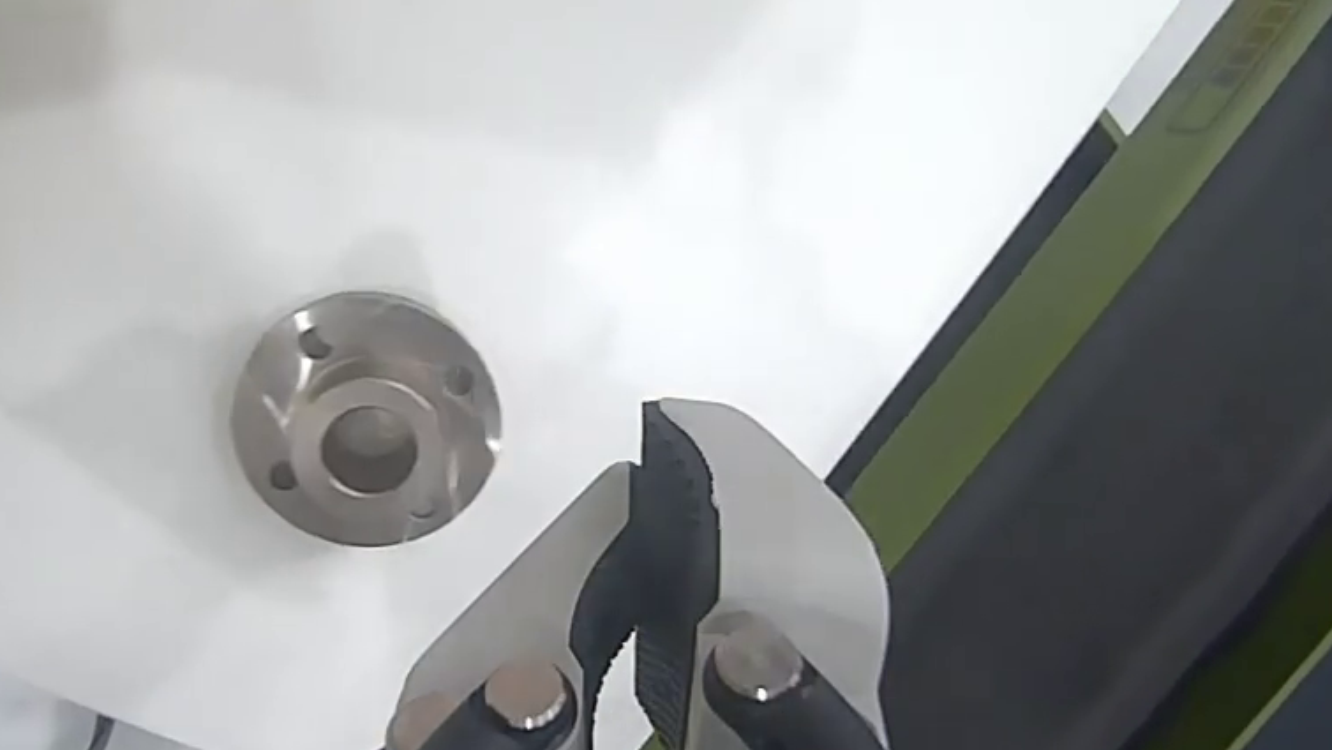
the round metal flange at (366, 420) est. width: 2.1 inches
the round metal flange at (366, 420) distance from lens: 7.0 inches
